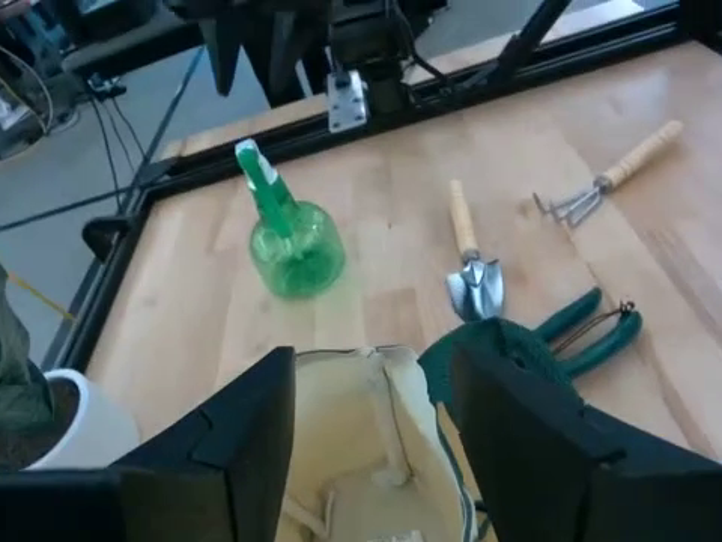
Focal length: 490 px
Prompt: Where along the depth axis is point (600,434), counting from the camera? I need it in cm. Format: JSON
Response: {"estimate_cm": 6.7}

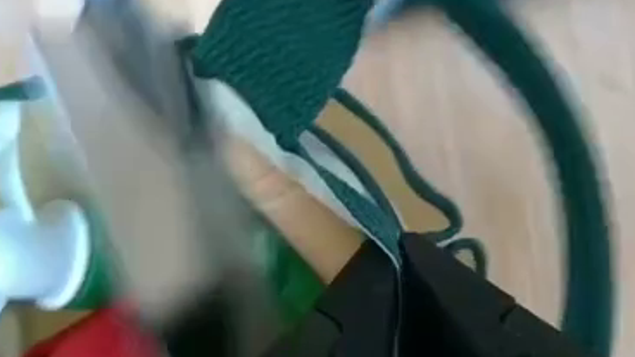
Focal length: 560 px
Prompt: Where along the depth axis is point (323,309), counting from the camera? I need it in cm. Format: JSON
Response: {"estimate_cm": 7.4}

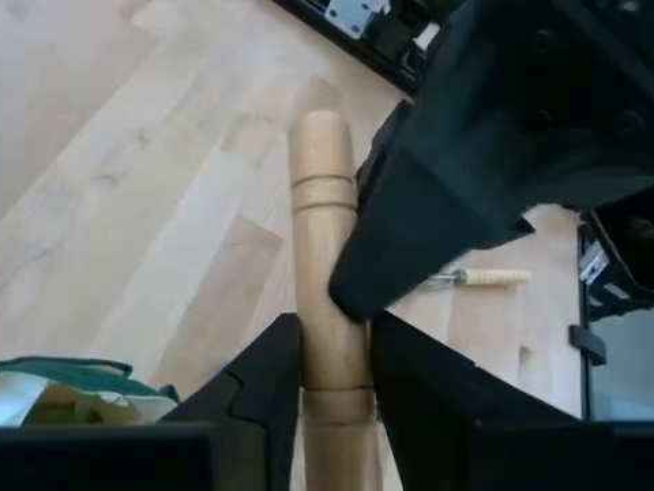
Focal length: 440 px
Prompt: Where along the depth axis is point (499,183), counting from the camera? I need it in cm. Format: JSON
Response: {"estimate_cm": 10.7}

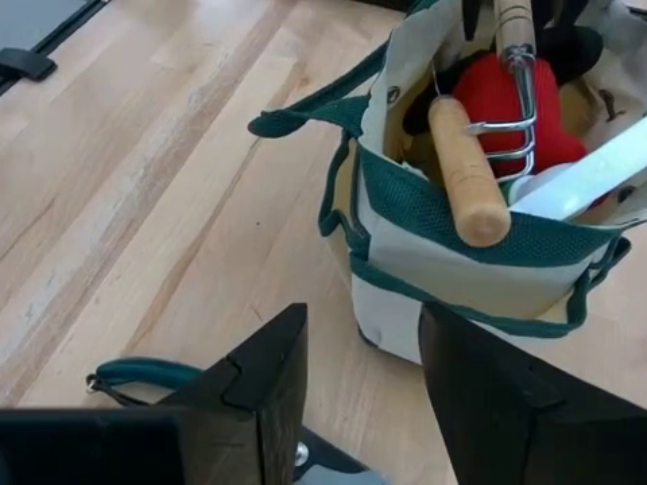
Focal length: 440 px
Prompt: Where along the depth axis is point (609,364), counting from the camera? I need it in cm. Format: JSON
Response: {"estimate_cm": 26.5}

